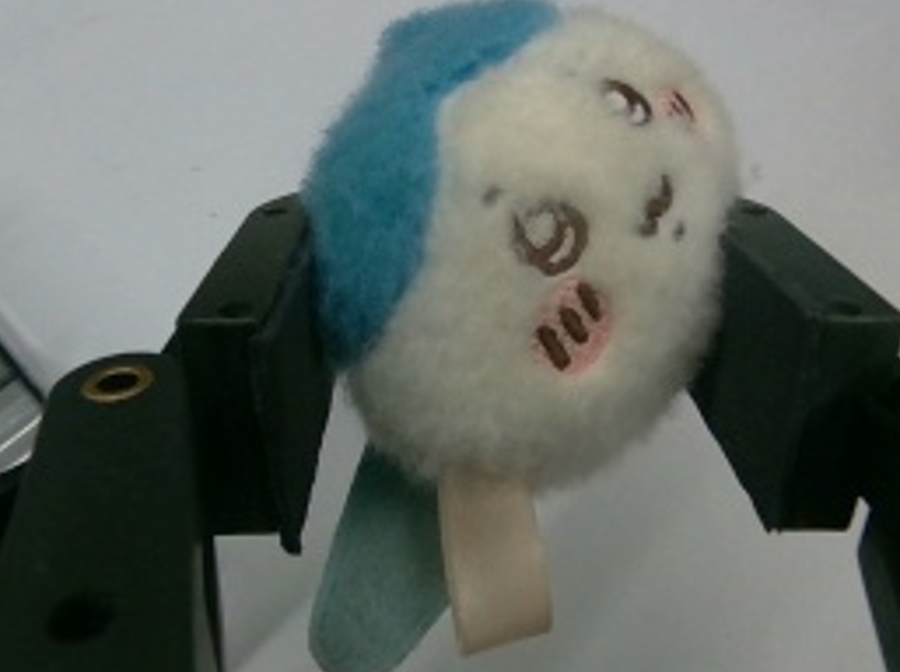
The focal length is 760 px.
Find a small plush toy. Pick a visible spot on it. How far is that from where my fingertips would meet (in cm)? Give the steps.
Where the fingertips would meet: at (523, 297), depth ~ 11.2 cm
Small plush toy: at (520, 190), depth ~ 7.3 cm
Ahead = object depth - fingertip depth = 7.3 - 11.2 = -3.9 cm
Right of the fingertips ~ -0.4 cm
Down from the fingertips ~ -1.1 cm
Distance = sqrt(ahead**2 + right**2 + down**2) = sqrt((-3.9)**2 + (-0.4)**2 + (-1.1)**2) = 4.1 cm
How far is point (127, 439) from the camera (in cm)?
6.4
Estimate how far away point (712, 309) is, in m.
0.08
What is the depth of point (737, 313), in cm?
8.3
